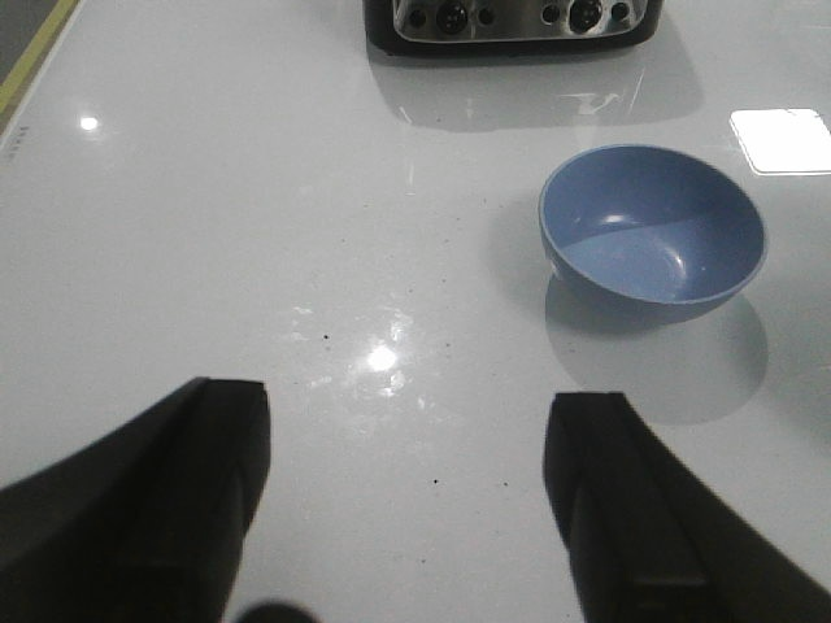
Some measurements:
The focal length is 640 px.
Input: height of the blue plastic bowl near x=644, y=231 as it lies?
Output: 0.056 meters
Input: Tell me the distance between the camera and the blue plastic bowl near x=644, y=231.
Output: 0.448 meters
